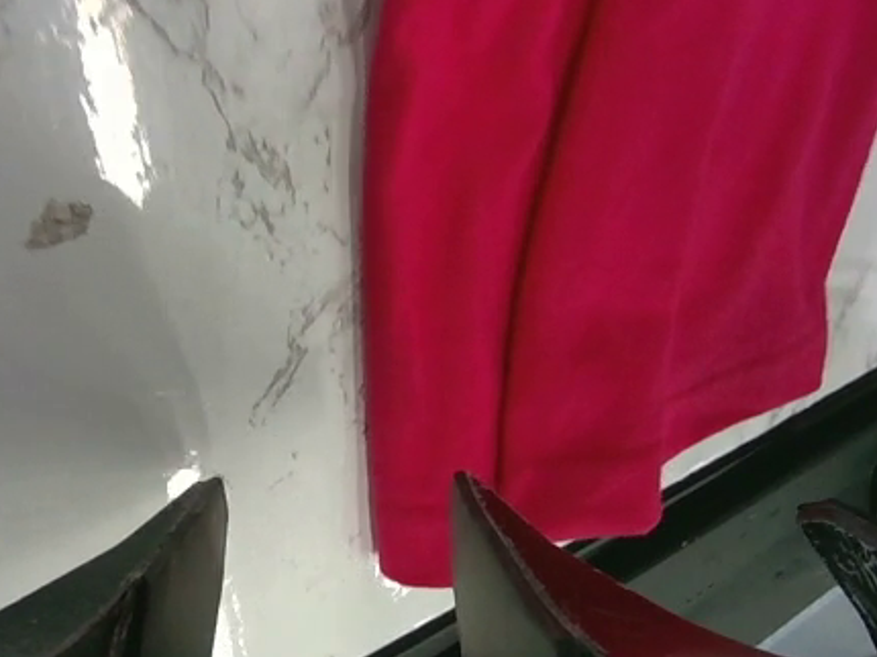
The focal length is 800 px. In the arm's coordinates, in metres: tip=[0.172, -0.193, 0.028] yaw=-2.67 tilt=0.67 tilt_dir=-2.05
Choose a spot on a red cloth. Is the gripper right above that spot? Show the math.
Red cloth: at (627, 96)
Going straight down, the gripper lands at: (276, 441)
Offset right in the picture ~ 0.074 m
Offset up in the picture ~ 0.063 m
Picture right, in the arm's axes = (cos(yaw), sin(yaw)) = (cos(-2.67), sin(-2.67)) = (-0.891, -0.454)
Picture up, in the arm's axes = (-sin(yaw), cos(yaw)) = (0.454, -0.891)
Move = offset right * picture right + offset up * picture up = 0.074 * (-0.891, -0.454) + 0.063 * (0.454, -0.891) = (-0.037, -0.090) m
Goal = tip + move = (0.172, -0.193) + (-0.037, -0.090) = (0.135, -0.283) m
Length of the move = sqrt((-0.037)**2 + (-0.090)**2) = 0.097 m
Lined up (within 0.02 m)? 0.097 >= 0.02, so no
